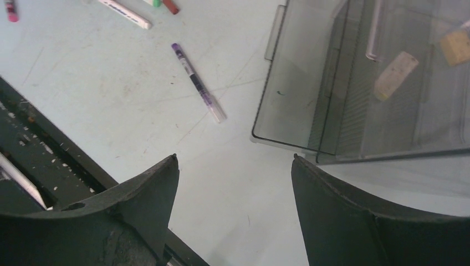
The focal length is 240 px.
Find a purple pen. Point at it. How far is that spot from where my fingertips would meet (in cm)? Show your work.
Where the fingertips would meet: at (234, 160), depth ~ 14.9 cm
Purple pen: at (209, 101), depth ~ 35.2 cm
Forward = object depth - fingertip depth = 35.2 - 14.9 = 20.3 cm
Right of the fingertips ~ -3.8 cm
Down from the fingertips ~ -6.4 cm
Distance = sqrt(forward**2 + right**2 + down**2) = sqrt(20.3**2 + (-3.8)**2 + (-6.4)**2) = 21.6 cm
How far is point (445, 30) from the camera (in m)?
0.254
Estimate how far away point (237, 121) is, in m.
0.353
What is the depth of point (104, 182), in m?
0.337
